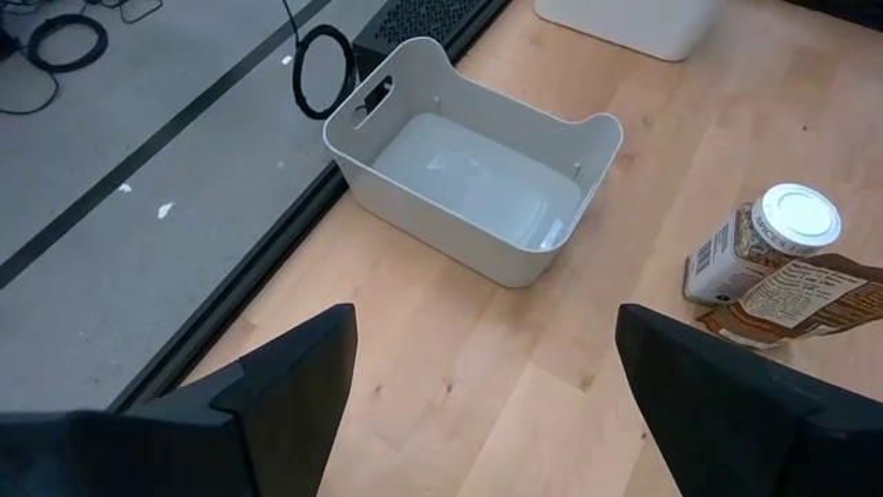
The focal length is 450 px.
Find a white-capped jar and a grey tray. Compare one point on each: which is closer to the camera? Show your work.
White-capped jar: pixel (774, 249), depth: about 26.6 cm
Grey tray: pixel (552, 138), depth: about 37.8 cm
Comparison: 26.6 < 37.8
Closer to the camera: white-capped jar
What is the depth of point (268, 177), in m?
1.419
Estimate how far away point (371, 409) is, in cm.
31.3
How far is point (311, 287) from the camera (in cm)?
35.4
